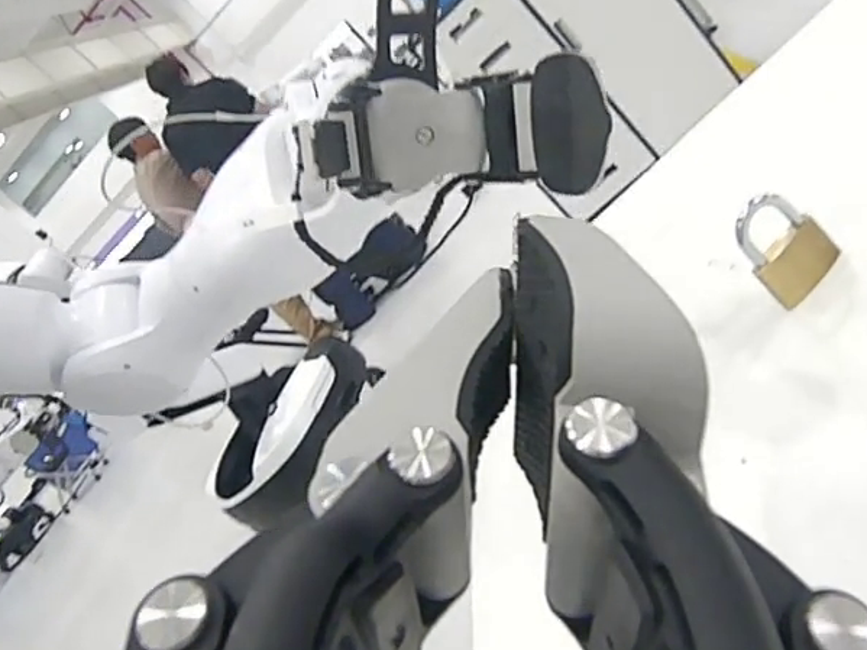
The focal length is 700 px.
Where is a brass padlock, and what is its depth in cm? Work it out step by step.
Pixel: (793, 255)
Opposite edges: (752, 274), (810, 217)
Apparent span = √((810 - 752)² + (274 - 217)²) = 81 px
True span ≈ 4.4 cm
Depth = focal length · true span / apparent span = 700 · 4.4 / 81 = 38.0 cm
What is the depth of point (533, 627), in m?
0.36
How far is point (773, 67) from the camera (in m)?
0.60
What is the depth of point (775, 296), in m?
0.38
